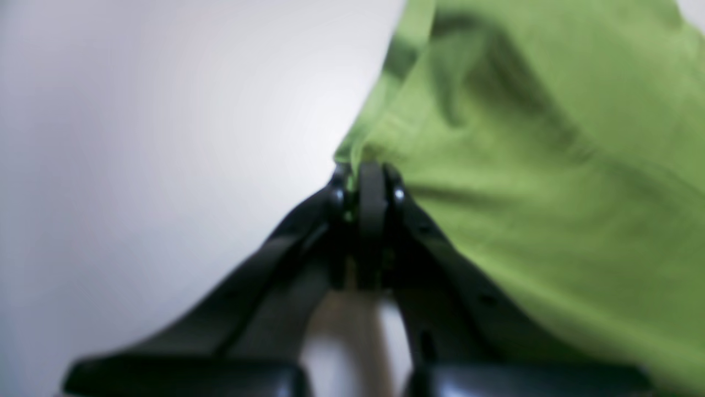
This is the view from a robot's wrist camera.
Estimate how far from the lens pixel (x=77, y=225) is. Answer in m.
0.131
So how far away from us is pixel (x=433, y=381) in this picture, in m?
0.039
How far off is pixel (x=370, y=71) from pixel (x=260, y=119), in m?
0.065
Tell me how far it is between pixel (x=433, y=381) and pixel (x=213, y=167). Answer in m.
0.136
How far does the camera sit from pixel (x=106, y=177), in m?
0.137
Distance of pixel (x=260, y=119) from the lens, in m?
0.151
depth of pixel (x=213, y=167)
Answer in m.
0.142
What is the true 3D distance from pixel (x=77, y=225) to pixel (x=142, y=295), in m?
0.044
